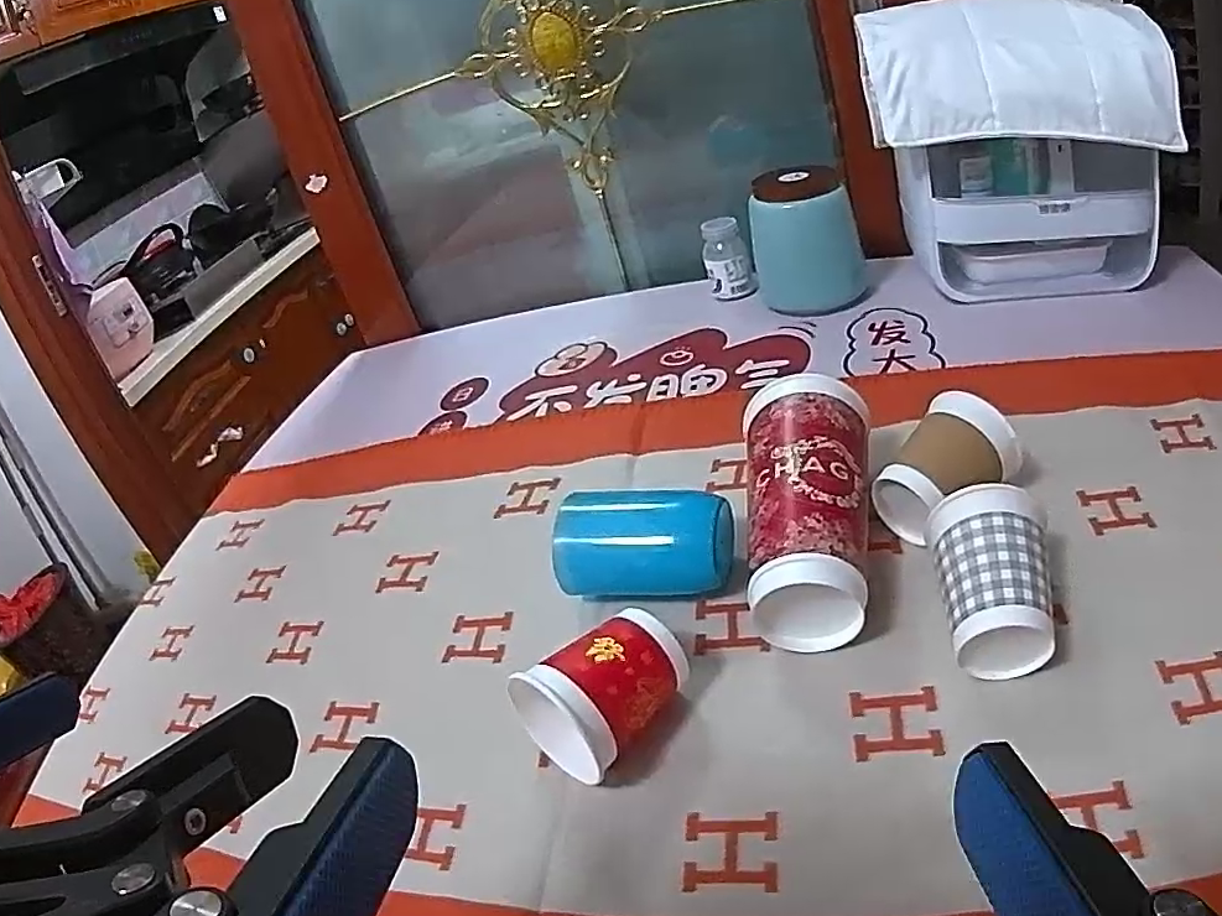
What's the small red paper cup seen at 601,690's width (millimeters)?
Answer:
60
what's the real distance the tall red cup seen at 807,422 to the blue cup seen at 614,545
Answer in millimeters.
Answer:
141
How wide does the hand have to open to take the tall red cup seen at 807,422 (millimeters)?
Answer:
68
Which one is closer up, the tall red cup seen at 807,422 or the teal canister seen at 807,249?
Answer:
tall red cup
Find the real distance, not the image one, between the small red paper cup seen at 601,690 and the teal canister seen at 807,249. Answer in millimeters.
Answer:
520
